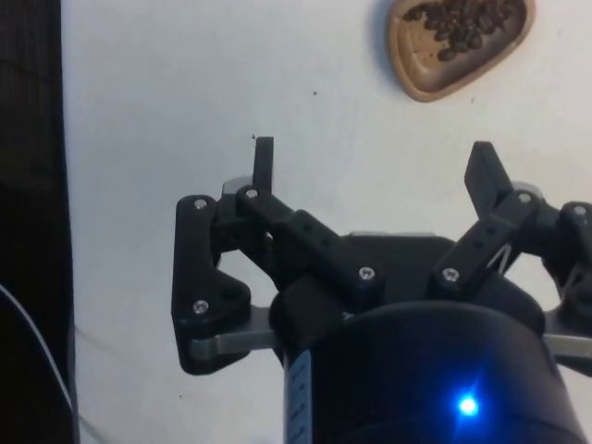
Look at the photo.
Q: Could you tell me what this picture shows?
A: A black robot gripper with open fingers and a glowing blue light is over a white surface, with a brown dish of dark bean-like pieces near the top.
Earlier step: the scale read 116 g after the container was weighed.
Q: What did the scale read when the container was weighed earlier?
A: The scale read 116 g.
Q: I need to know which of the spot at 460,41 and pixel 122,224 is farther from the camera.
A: pixel 122,224
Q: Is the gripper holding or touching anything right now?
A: No, it's empty and open
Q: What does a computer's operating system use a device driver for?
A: Communicating with hardware
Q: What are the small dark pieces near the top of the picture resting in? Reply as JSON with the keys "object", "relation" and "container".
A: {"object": "small dark brown pieces", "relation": "in", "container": "brown dish"}
